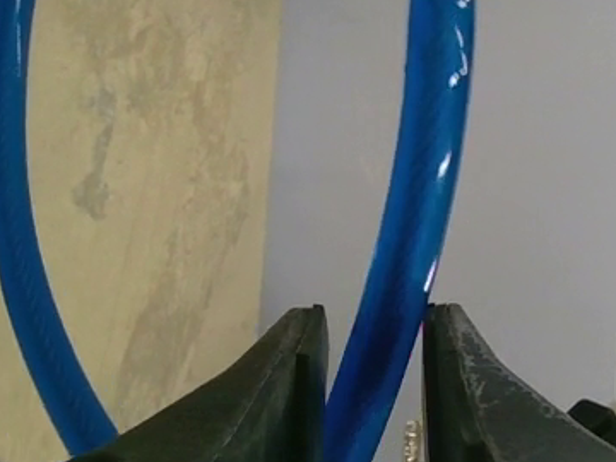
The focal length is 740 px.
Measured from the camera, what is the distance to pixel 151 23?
36.2 centimetres

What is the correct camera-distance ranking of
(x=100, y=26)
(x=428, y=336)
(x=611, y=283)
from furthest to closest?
(x=611, y=283) → (x=100, y=26) → (x=428, y=336)

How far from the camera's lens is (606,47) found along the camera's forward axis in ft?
2.082

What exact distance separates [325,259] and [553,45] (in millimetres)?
296

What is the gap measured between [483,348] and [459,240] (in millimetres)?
599

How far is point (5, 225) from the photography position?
0.225 metres

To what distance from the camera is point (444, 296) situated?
0.713 meters

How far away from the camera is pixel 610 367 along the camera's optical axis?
69.8 cm

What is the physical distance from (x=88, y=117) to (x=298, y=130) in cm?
39.7

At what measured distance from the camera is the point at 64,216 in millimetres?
303

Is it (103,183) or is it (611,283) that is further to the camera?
(611,283)

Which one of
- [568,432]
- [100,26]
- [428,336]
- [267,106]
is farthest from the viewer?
[267,106]

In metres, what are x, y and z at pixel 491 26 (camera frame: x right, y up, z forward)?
(0.169, 0.187, 0.649)

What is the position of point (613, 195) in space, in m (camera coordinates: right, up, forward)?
(0.289, 0.033, 0.662)

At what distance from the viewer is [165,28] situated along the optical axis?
379 mm

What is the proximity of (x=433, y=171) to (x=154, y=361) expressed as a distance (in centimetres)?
33.1

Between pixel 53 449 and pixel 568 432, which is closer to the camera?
pixel 568 432

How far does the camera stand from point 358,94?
26.87 inches

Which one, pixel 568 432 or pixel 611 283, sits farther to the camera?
pixel 611 283

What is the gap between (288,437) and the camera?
0.338ft

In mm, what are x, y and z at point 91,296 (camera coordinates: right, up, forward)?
(-92, -28, 336)

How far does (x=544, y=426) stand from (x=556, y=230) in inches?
24.96

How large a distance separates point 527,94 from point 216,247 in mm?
325
